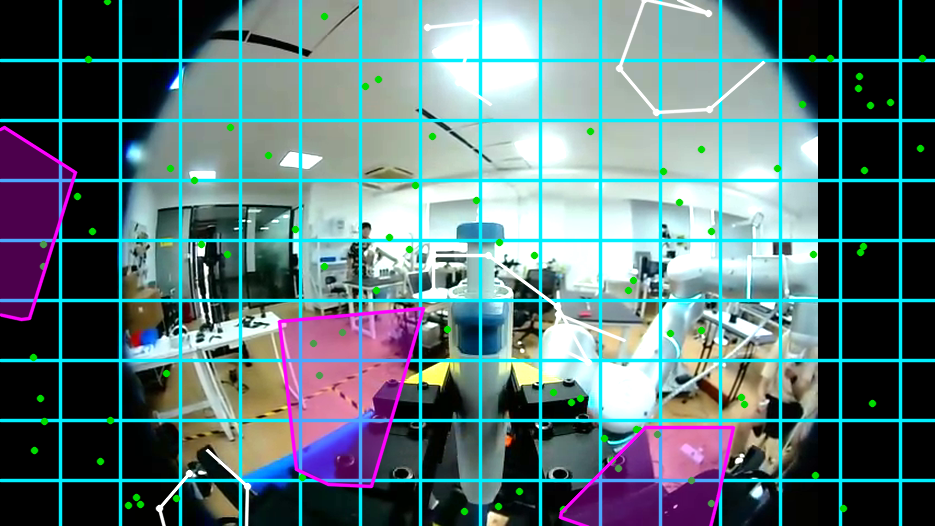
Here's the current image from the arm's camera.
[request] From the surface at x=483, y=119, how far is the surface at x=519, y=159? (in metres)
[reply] 1.30 m.
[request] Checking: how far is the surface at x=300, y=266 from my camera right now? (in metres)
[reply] 4.62 m.
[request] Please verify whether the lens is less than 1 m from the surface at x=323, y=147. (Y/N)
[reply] N.
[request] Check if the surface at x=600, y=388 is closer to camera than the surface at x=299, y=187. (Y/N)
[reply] Y.
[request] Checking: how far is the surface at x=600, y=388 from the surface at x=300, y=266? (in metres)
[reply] 6.39 m.
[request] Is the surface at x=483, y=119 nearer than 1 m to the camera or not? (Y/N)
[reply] N.
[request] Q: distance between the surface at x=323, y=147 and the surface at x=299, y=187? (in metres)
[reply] 2.41 m.
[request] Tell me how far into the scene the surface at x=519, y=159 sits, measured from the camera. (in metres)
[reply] 3.25 m.
